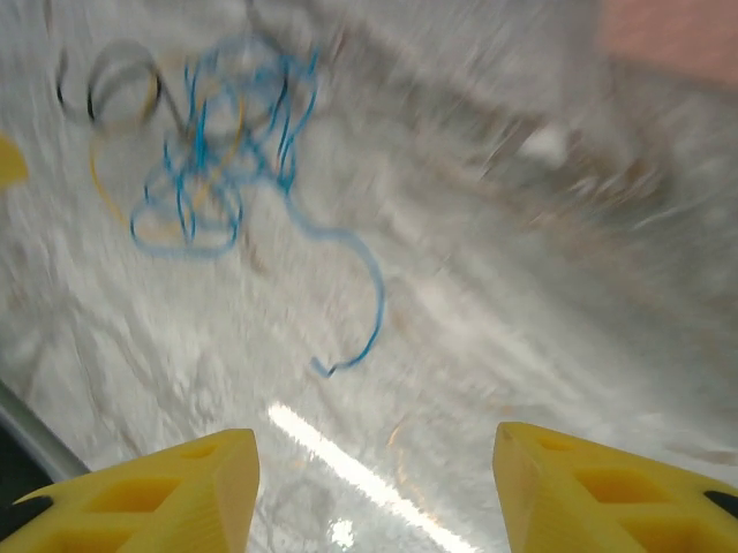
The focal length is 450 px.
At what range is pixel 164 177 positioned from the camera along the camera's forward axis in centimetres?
29.6

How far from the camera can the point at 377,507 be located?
219 millimetres

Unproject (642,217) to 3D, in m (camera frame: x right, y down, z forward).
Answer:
(0.121, -0.027, 0.198)

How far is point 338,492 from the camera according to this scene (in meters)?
0.226

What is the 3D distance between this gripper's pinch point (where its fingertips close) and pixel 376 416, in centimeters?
13.7

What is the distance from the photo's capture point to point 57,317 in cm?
31.2

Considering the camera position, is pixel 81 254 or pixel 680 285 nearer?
pixel 680 285

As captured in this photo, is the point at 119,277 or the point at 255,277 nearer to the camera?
the point at 255,277

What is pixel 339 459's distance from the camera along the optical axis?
229mm

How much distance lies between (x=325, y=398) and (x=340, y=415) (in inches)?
0.47

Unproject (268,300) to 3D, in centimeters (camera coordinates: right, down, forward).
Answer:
(-5.8, 1.3, 25.6)

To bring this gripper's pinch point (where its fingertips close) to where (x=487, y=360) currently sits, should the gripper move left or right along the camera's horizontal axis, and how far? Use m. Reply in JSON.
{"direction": "right", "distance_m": 0.054}

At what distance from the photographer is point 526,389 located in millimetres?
204

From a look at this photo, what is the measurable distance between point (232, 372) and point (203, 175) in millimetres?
126

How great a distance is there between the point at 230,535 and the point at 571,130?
21.5cm

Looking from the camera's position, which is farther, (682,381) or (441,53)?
(441,53)

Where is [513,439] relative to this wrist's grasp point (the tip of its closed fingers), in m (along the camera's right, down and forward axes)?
(0.025, -0.006, -0.012)

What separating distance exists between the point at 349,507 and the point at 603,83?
9.44 inches

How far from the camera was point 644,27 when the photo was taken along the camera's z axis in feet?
0.681

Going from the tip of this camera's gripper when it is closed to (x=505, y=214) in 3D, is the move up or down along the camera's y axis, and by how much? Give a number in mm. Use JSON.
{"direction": "up", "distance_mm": 66}

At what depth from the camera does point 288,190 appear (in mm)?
262

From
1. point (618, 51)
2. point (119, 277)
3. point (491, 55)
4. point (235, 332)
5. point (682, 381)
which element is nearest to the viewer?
point (682, 381)

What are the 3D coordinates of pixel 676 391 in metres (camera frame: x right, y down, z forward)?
(0.127, 0.047, 0.185)

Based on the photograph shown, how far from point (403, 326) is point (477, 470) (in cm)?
7.5

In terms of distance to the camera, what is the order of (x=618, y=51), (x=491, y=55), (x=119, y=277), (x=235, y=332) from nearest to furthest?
1. (x=618, y=51)
2. (x=491, y=55)
3. (x=235, y=332)
4. (x=119, y=277)

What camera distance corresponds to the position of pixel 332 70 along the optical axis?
264mm

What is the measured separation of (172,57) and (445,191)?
0.728 feet
